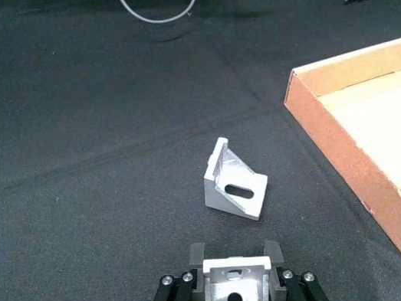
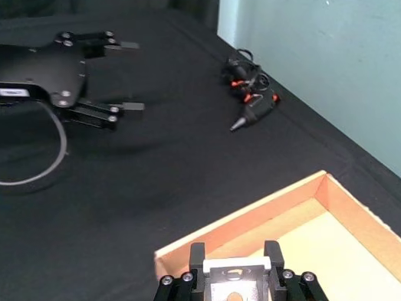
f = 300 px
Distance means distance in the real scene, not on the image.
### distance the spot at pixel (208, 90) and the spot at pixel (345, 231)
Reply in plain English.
It's about 288 mm.

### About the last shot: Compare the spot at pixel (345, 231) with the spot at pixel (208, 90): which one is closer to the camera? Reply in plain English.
The spot at pixel (345, 231), I think.

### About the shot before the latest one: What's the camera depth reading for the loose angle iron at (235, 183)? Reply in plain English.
It's 223 mm away.

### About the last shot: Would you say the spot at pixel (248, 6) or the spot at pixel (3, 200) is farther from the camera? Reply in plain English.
The spot at pixel (248, 6) is farther.

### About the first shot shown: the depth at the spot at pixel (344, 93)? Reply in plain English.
289 mm, roughly.

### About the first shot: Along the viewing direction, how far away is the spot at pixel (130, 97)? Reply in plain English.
Close to 291 mm.

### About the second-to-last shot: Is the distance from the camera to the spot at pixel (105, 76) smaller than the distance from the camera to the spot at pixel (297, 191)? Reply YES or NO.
NO

